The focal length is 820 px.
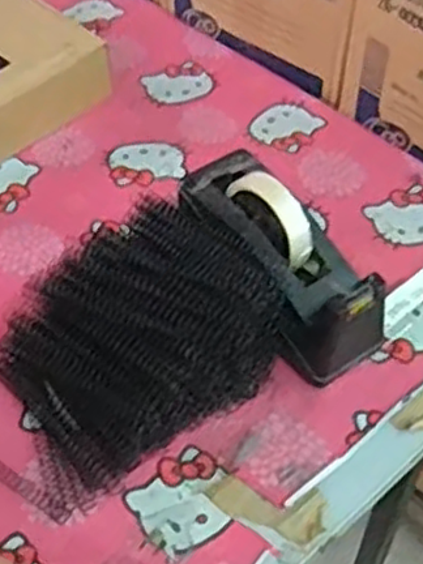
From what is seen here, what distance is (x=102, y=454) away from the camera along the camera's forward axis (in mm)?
629

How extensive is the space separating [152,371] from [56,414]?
0.292 feet

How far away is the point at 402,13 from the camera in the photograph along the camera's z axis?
78.0 cm

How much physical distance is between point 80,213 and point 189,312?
239 mm

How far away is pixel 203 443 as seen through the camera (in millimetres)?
654

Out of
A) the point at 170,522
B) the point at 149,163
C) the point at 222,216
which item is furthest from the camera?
the point at 149,163

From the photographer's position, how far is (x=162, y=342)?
633 mm

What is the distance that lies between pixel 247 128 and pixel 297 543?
469 mm

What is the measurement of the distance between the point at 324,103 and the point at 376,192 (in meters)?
0.150

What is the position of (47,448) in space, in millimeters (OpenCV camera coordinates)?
(-131, 133, 651)

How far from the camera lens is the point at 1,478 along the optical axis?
634 millimetres

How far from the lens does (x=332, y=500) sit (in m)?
0.623

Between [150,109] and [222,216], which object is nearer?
[222,216]

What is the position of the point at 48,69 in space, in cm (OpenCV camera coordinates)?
(-16.9, -21.9, 84.7)

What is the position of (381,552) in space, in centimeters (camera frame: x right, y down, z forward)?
(22.2, 35.5, 108.9)

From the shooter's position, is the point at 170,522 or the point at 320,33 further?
the point at 320,33

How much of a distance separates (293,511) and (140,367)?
157 mm

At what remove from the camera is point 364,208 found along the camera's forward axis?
0.821 m

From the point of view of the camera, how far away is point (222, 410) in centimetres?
67.1

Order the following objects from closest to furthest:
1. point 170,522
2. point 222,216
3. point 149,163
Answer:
point 170,522 → point 222,216 → point 149,163

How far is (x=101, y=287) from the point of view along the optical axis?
0.663 meters

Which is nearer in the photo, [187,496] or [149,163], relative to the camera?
[187,496]

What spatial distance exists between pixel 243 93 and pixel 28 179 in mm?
264
